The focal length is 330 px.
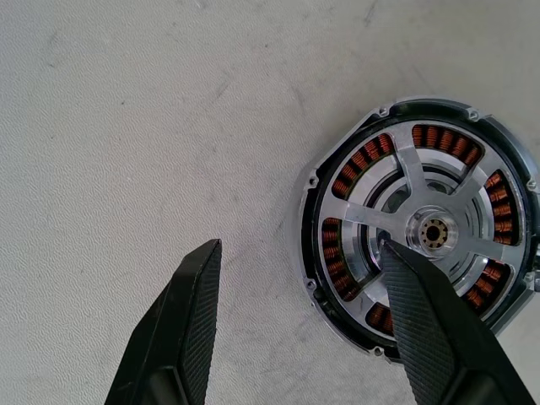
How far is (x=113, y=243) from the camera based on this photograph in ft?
0.41

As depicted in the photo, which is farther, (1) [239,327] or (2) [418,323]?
(1) [239,327]

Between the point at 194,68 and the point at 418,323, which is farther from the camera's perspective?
the point at 194,68

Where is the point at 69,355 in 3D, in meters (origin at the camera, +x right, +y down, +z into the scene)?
(-0.073, 0.058, 0.124)

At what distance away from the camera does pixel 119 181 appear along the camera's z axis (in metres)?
0.13

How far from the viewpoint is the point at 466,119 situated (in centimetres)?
11.9

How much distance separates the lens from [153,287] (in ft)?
0.42

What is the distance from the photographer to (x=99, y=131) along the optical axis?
126 mm

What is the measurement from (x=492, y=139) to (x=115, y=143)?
13.9cm

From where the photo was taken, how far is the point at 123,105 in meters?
0.13

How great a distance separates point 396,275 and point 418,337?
0.80 inches

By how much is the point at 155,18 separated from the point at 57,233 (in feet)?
0.30

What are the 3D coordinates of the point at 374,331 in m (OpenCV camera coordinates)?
(0.038, 0.046, 0.117)

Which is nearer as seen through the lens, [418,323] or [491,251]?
[418,323]

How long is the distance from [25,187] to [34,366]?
6.6 centimetres

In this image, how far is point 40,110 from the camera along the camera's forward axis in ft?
0.40

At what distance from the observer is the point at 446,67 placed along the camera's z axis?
0.473 ft
